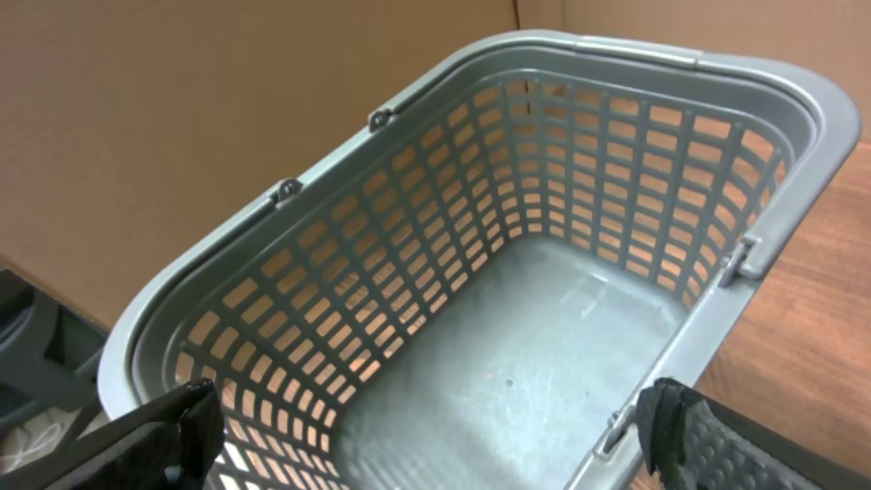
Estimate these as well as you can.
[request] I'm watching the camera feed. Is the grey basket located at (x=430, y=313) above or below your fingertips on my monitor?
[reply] Above.
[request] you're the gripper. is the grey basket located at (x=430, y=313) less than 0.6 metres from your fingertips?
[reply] Yes.
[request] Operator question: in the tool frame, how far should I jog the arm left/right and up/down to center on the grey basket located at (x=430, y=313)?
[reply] Left 0.007 metres, down 0.221 metres.
